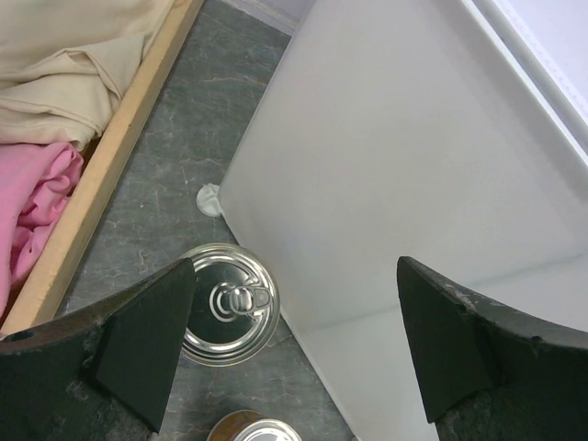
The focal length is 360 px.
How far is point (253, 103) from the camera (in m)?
0.463
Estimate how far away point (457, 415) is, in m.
0.091
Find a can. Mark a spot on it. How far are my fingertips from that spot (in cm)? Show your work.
Where the fingertips would meet: at (294, 266), depth ≈ 14.9 cm
Can: at (233, 319), depth ≈ 25.1 cm
Forward = object depth - fingertip depth = 25.1 - 14.9 = 10.2 cm
Right of the fingertips ≈ -4.4 cm
Down from the fingertips ≈ 5.1 cm
Distance = √(forward² + right² + down²) = √(10.2² + (-4.4)² + 5.1²) = 12.2 cm
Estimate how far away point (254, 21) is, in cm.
51.9
